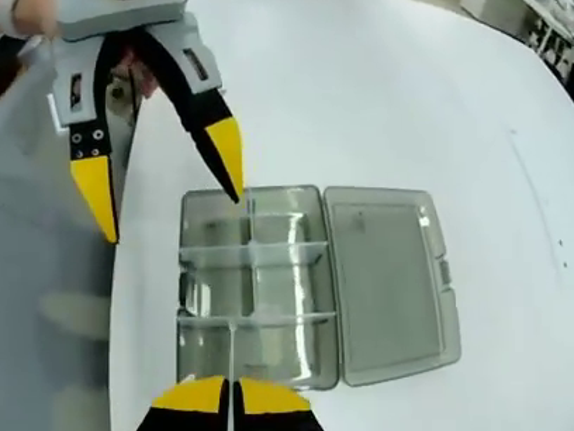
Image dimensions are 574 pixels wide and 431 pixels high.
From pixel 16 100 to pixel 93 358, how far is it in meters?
0.283

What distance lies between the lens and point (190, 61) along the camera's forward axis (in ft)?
0.520

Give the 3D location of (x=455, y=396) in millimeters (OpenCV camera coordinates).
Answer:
(175, 165, 218)

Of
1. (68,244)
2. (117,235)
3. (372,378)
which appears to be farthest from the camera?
(68,244)

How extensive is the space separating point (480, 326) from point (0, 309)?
468mm

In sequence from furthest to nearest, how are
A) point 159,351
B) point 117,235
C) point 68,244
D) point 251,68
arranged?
point 251,68
point 68,244
point 159,351
point 117,235

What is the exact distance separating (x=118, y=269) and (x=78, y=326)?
3.46 inches

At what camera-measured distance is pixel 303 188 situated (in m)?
0.248

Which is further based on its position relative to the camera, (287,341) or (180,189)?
(180,189)

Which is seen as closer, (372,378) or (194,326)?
(372,378)

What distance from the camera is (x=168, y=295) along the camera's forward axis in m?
0.241

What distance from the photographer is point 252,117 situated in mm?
340

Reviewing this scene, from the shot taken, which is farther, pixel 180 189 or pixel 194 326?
pixel 180 189

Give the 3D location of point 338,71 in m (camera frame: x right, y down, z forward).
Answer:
(0.082, -0.209, 0.396)

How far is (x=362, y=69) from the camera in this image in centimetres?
40.4

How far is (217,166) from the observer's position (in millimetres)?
169

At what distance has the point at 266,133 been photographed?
330 mm

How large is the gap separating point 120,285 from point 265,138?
0.217 m

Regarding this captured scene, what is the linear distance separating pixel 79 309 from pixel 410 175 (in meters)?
0.395

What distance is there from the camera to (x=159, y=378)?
208mm

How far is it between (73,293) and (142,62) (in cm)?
24.2

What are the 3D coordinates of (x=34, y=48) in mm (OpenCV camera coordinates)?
(-1543, -1183, 1188)

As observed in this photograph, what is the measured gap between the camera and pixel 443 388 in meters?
0.222
